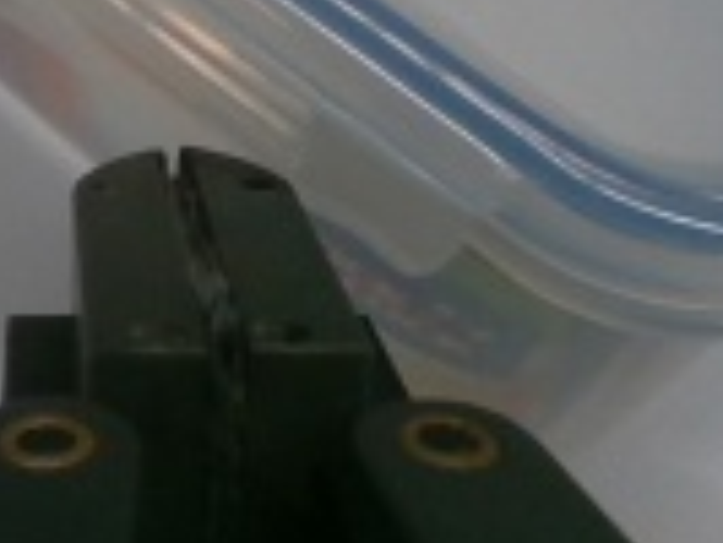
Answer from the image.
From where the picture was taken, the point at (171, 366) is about 7.8 cm away.
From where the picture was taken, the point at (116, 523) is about 6.4 cm away.
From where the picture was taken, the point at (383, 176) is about 8.2 cm away.
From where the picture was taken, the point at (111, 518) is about 6.5 cm away.
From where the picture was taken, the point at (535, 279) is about 9.3 cm away.
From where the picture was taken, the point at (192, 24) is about 8.5 cm away.
